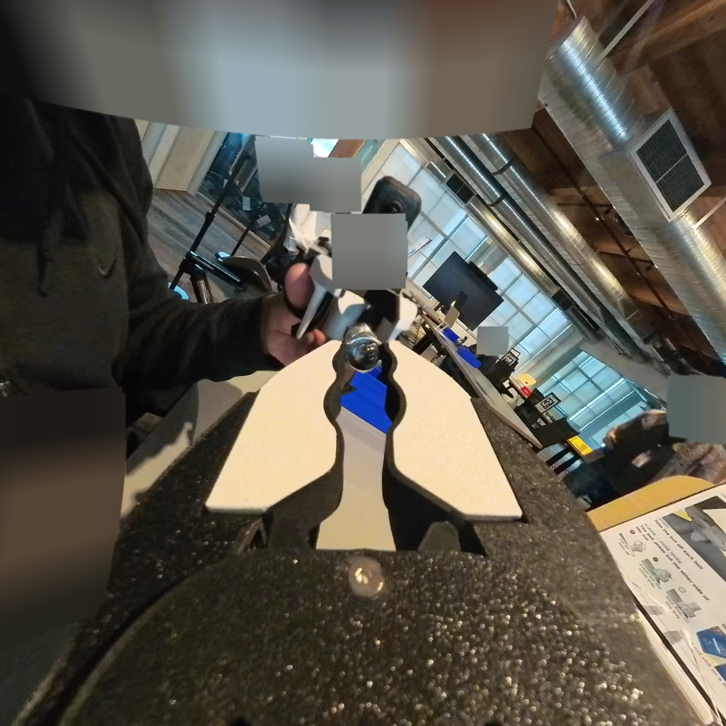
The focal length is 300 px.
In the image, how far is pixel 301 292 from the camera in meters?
0.220

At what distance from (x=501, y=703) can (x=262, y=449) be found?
5.9 cm

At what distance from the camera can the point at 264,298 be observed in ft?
0.949

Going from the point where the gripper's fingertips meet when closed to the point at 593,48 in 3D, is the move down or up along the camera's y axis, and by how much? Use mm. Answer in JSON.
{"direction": "up", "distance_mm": 1957}

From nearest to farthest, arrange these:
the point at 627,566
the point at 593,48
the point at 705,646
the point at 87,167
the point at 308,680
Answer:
1. the point at 308,680
2. the point at 87,167
3. the point at 705,646
4. the point at 627,566
5. the point at 593,48

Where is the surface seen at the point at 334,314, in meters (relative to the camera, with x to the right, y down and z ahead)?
(-0.023, -0.039, 0.243)

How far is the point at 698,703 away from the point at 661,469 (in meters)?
2.733

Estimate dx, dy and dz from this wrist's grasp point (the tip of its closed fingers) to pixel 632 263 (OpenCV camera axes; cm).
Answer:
(360.5, -131.7, 393.2)

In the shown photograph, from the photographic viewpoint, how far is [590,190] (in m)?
3.740

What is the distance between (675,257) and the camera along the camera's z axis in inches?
104.30

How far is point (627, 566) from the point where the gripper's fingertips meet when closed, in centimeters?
63.6

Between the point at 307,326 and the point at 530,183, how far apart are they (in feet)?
17.111

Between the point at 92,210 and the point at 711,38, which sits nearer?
the point at 92,210

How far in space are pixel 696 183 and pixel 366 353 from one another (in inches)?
134.81

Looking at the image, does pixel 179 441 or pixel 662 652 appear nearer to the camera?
pixel 179 441

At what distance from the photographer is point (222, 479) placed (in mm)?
67

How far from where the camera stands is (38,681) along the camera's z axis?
0.179 m

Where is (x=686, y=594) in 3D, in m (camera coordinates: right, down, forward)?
(0.456, 0.326, 0.430)

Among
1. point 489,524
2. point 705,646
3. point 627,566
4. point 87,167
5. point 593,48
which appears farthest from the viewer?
point 593,48

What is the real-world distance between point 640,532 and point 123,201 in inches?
31.97

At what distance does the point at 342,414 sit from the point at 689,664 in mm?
591

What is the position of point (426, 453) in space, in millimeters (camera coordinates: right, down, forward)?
(15, 22, 74)

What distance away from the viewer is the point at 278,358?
11.37 inches

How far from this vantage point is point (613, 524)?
533mm

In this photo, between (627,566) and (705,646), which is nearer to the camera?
(705,646)

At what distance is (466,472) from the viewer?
6.9cm

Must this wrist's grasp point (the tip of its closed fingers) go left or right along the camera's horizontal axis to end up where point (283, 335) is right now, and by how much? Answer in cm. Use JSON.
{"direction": "left", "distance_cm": 7.1}
